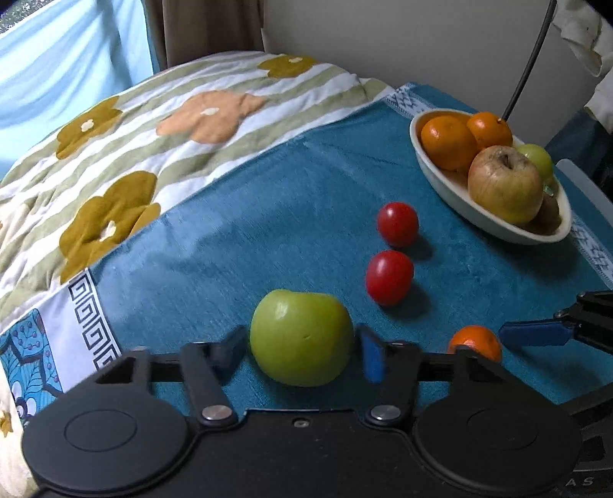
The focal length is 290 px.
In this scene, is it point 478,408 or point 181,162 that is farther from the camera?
point 181,162

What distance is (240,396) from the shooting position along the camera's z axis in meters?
0.151

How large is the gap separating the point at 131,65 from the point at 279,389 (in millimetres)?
1511

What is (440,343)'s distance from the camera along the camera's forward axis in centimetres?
16.8

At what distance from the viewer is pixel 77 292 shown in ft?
0.595

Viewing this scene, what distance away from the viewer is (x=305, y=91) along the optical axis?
27.66 inches

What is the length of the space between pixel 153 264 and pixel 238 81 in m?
0.817

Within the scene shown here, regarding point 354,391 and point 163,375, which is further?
point 354,391

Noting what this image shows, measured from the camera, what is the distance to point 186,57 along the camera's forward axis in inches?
38.13

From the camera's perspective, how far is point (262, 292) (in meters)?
0.187

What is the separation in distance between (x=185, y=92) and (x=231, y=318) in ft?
2.780

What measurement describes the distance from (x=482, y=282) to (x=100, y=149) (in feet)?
2.837

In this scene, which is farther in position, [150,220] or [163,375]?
[150,220]

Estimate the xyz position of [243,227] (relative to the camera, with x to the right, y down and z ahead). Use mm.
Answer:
(-44, -29, 215)

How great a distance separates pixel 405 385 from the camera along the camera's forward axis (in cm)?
7.3

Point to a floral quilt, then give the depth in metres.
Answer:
[161,126], 0.619 metres

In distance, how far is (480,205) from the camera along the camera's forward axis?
19.4 centimetres

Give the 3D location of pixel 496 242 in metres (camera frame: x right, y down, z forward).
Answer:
(0.171, -0.021, 0.208)
